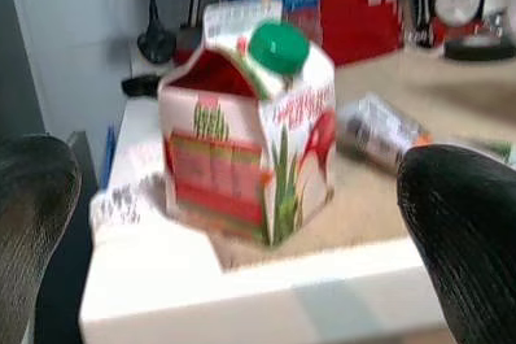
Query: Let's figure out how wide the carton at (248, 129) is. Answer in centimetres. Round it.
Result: Approx. 9 centimetres
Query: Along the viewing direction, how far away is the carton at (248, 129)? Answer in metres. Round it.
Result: Approx. 0.22 metres
